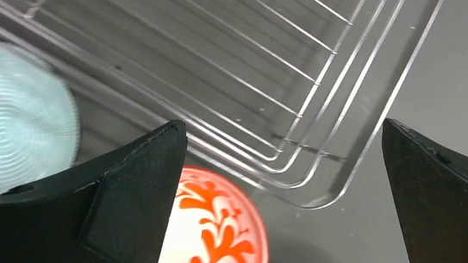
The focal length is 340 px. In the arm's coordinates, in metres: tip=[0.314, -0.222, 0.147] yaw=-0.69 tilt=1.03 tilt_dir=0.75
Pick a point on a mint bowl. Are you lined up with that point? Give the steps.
Mint bowl: pixel (30, 120)
Spot straight below the gripper: (250, 131)
Offset right in the image: about -0.153 m
Offset up in the image: about 0.006 m
Image right, in the arm's axes = (cos(yaw), sin(yaw)) = (cos(-0.69), sin(-0.69)) = (0.771, -0.637)
Image up, in the arm's axes = (-sin(yaw), cos(yaw)) = (0.637, 0.771)
Move = offset right * image right + offset up * image up = -0.153 * (0.771, -0.637) + 0.006 * (0.637, 0.771) = (-0.114, 0.102) m
Goal = tip + move = (0.314, -0.222) + (-0.114, 0.102) = (0.200, -0.120) m
Length of the move = sqrt((-0.114)^2 + 0.102^2) = 0.153 m
Lined up (within 0.02 m)? 0.153 >= 0.02, so no
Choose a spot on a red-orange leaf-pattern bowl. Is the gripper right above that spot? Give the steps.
Red-orange leaf-pattern bowl: pixel (211, 241)
Spot straight below the gripper: (250, 131)
Offset right in the image: about -0.029 m
Offset up in the image: about -0.080 m
Image right, in the arm's axes = (cos(yaw), sin(yaw)) = (cos(-0.69), sin(-0.69)) = (0.771, -0.637)
Image up, in the arm's axes = (-sin(yaw), cos(yaw)) = (0.637, 0.771)
Move = offset right * image right + offset up * image up = -0.029 * (0.771, -0.637) + (-0.080) * (0.637, 0.771) = (-0.073, -0.043) m
Goal = tip + move = (0.314, -0.222) + (-0.073, -0.043) = (0.241, -0.265) m
Length of the move = sqrt((-0.073)^2 + (-0.043)^2) = 0.085 m
Lined up (within 0.02 m)? 0.085 >= 0.02, so no
